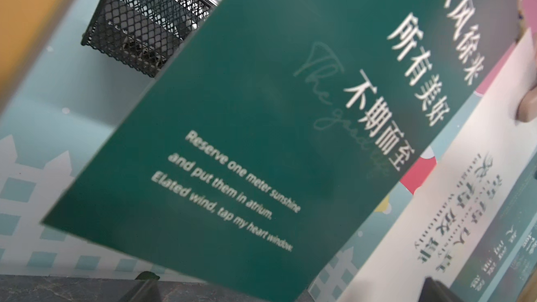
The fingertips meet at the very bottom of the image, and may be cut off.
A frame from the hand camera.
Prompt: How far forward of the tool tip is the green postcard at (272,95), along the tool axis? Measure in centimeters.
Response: about 1.7 cm

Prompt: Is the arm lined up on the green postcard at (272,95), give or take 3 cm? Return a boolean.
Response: false

